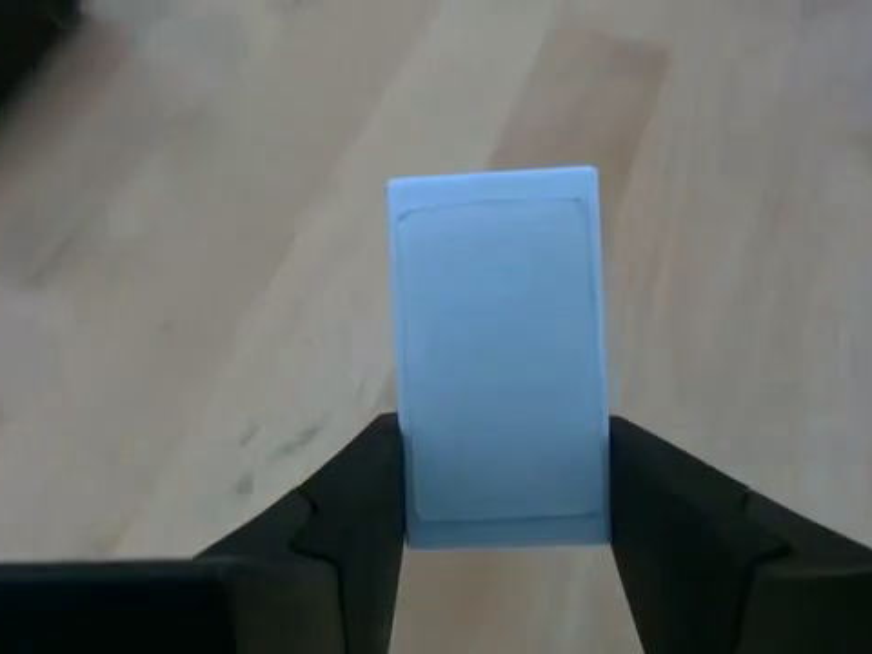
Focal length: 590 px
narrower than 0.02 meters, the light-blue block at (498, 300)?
Nope.

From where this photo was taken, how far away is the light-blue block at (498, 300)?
0.096 meters.

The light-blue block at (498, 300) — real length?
0.062 meters.

